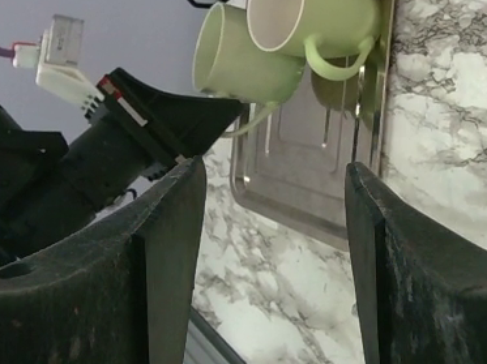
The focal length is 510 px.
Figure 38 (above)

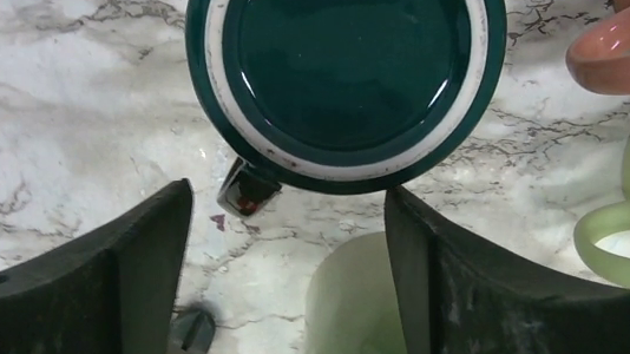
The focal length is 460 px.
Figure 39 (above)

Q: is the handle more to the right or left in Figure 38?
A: right
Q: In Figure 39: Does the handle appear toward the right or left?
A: right
